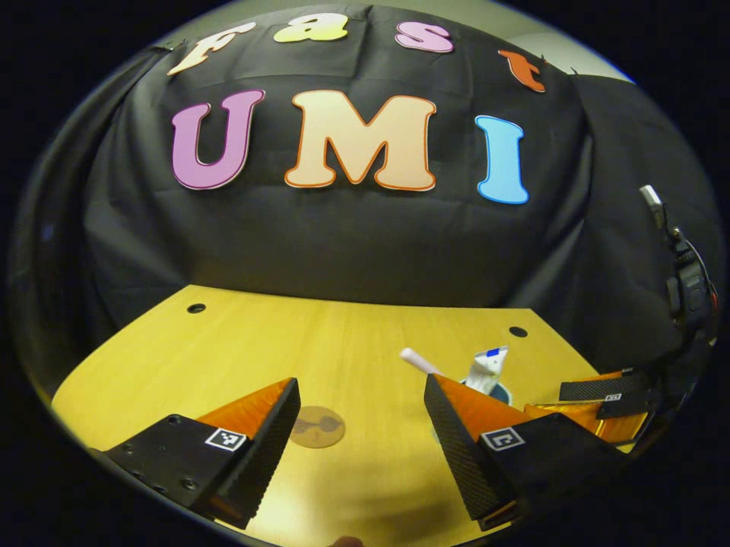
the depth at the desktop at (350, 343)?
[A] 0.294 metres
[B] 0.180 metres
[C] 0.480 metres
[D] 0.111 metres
C
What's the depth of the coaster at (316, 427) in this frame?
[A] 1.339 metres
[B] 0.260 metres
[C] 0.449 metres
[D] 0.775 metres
B
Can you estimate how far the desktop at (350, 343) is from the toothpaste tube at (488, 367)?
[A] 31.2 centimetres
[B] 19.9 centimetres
A
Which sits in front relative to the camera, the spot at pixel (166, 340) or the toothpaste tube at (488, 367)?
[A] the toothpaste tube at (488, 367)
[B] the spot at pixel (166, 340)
A
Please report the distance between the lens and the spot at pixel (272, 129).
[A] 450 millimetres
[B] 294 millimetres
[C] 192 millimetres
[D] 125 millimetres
A
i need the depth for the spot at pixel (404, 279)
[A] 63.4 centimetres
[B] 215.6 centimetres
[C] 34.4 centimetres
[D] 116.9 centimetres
A
